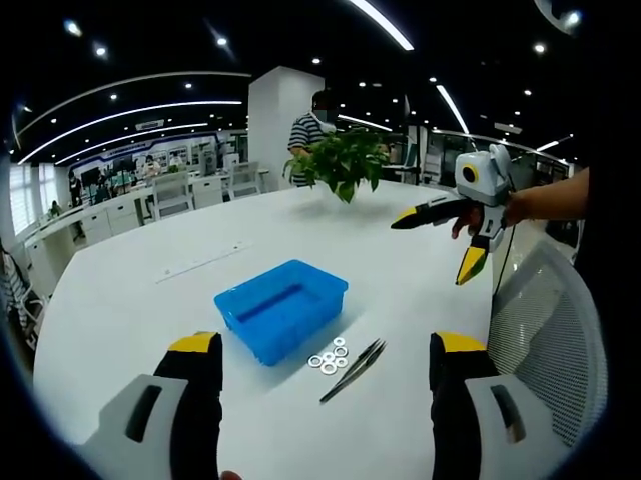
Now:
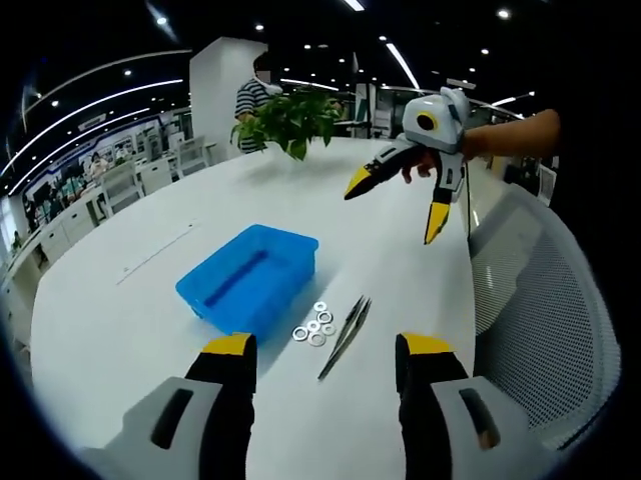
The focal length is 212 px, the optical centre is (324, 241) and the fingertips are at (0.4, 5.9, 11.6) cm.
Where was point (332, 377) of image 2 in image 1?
[335, 402]
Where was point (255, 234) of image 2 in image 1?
[294, 268]
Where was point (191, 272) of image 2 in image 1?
[231, 289]
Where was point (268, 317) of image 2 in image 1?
[291, 342]
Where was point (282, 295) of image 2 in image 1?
[307, 326]
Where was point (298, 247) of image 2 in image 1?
[330, 286]
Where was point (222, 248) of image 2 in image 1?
[263, 275]
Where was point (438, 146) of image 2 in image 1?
[482, 199]
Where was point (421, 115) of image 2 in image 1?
[465, 167]
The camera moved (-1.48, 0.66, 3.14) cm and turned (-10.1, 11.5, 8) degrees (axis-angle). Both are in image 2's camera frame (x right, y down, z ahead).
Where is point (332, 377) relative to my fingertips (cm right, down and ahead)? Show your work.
Match in image 1: (335, 402)
Lens distortion: too large to triangulate
Estimated depth ~ 18.0 cm
Right of the camera ~ 0.7 cm
Down from the camera ~ 13.5 cm
Offset = (right, down, depth) - fingertips = (0.7, 13.5, 18.0) - (0.4, 5.9, 11.6) = (0.3, 7.6, 6.4) cm
Would the fingertips close on that exact spot? no
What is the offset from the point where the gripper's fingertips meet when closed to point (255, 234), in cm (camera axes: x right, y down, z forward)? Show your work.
Match in image 1: (294, 268)
Lens distortion: small
Corrected for the turn = (294, 268) rotated by (10.1, -11.5, -8) degrees = (251, 238)
Shift in x = 251 - 255 = -4 px, too small to triangulate
Estimated depth ~ 32.8 cm
Right of the camera ~ -11.1 cm
Down from the camera ~ -1.1 cm
Offset = (right, down, depth) - fingertips = (-11.1, -1.1, 32.8) - (0.4, 5.9, 11.6) = (-11.5, -7.0, 21.2) cm
Would the fingertips close on that exact spot? no
